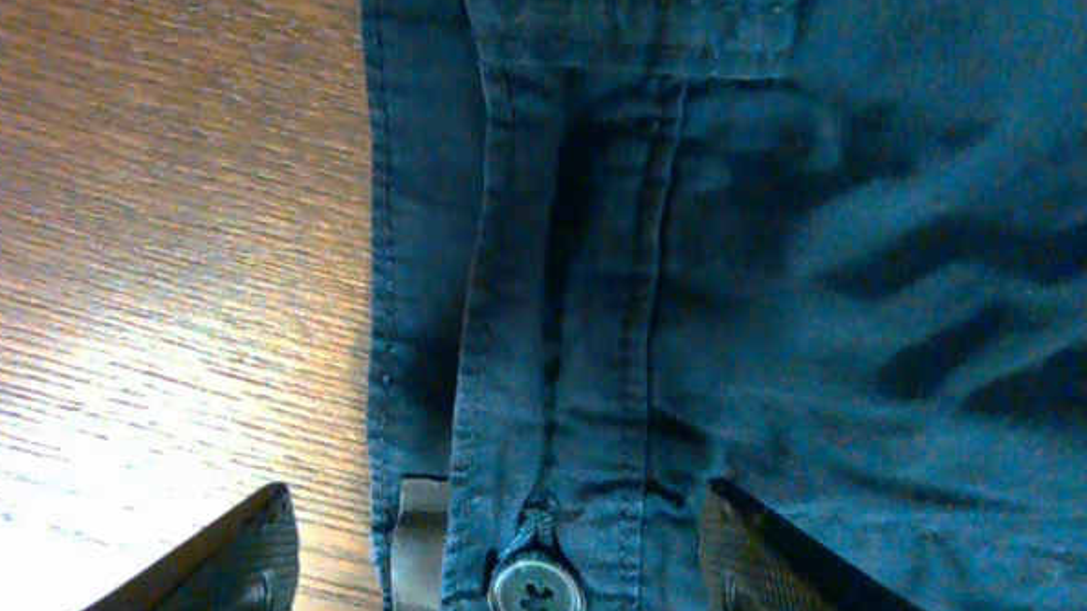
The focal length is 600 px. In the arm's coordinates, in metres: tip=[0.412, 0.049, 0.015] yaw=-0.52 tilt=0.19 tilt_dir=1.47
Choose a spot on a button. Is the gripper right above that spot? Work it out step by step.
Button: pixel (534, 593)
Where the gripper would land: (504, 466)
Error right in the picture ≈ 0.007 m
Error up in the picture ≈ -0.026 m
Picture right, in the arm's axes = (cos(yaw), sin(yaw)) = (cos(-0.52), sin(-0.52)) = (0.868, -0.497)
Picture up, in the arm's axes = (-sin(yaw), cos(yaw)) = (0.497, 0.868)
Move = error right × picture right + error up × picture up = 0.007 × (0.868, -0.497) + (-0.026) × (0.497, 0.868) = (-0.007, -0.026) m
Goal = tip + move = (0.412, 0.049) + (-0.007, -0.026) = (0.405, 0.023) m
Length of the move = √((-0.007)² + (-0.026)²) = 0.027 m
Lined up (within 0.02 m)? 0.027 ≥ 0.02, so no
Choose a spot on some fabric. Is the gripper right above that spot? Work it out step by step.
Fabric: pixel (730, 171)
Where the gripper would land: (504, 466)
Error right in the picture ≈ 0.036 m
Error up in the picture ≈ 0.053 m
Picture right, in the arm's axes = (cos(yaw), sin(yaw)) = (cos(-0.52), sin(-0.52)) = (0.868, -0.497)
Picture up, in the arm's axes = (-sin(yaw), cos(yaw)) = (0.497, 0.868)
Move = error right × picture right + error up × picture up = 0.036 × (0.868, -0.497) + 0.053 × (0.497, 0.868) = (0.058, 0.028) m
Goal = tip + move = (0.412, 0.049) + (0.058, 0.028) = (0.470, 0.077) m
Length of the move = √(0.058² + 0.028²) = 0.064 m
Lined up (within 0.02 m)? 0.064 ≥ 0.02, so no
